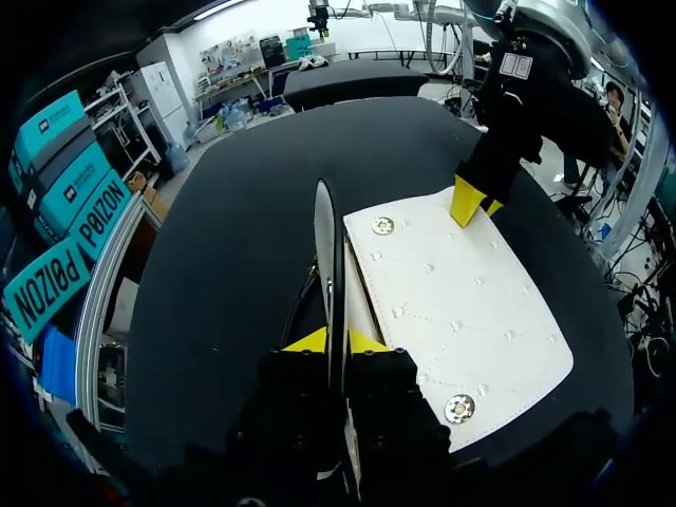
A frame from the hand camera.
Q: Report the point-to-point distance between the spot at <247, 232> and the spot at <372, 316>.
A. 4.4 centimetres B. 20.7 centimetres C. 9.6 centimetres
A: B
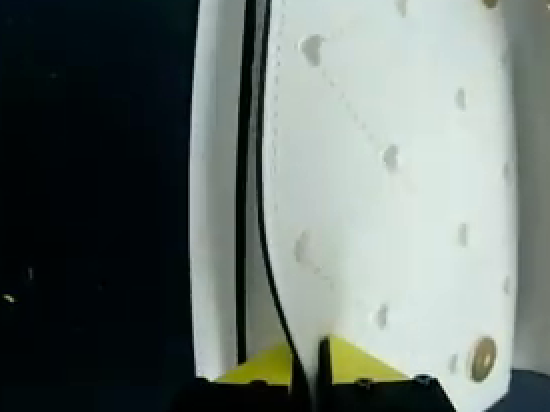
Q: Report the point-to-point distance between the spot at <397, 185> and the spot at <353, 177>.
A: 1.8 centimetres
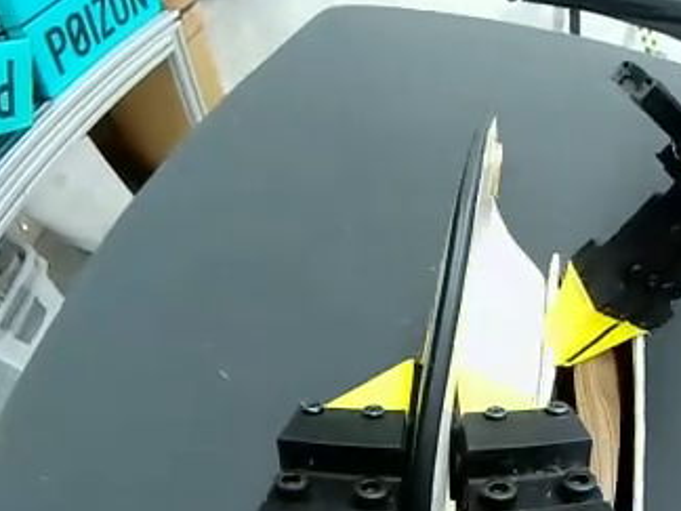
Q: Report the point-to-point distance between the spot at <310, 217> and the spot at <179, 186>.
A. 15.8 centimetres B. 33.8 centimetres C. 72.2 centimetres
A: A
